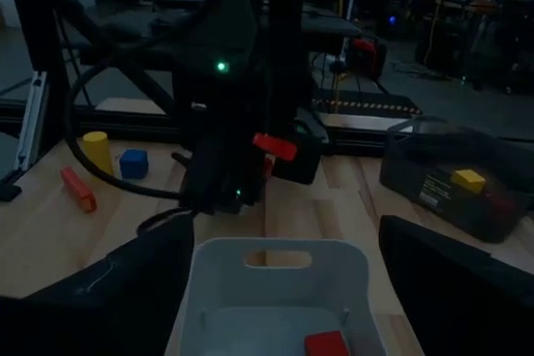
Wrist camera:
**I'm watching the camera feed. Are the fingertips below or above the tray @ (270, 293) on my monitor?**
Above.

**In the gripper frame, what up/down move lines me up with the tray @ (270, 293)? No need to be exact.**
15 cm down.

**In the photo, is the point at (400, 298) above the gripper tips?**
No.

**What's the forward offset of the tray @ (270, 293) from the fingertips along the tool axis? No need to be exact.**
15 cm.

